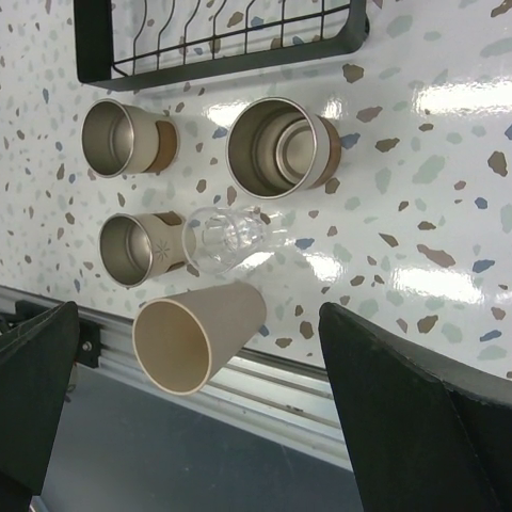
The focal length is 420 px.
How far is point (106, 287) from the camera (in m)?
0.587
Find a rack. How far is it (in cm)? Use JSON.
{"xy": [118, 59], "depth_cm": 50.1}
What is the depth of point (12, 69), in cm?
62.3
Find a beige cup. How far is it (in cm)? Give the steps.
Location: (189, 333)
Opposite edges: (146, 373), (237, 283)
Size in pixels = √((237 − 146)² + (373 − 283)²) = 128 px
Real size ≈ 13.0 cm
Depth = focal length × real size ÷ size in pixels = 420 × 13.0 ÷ 128 = 42.7 cm
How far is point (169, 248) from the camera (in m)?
0.442
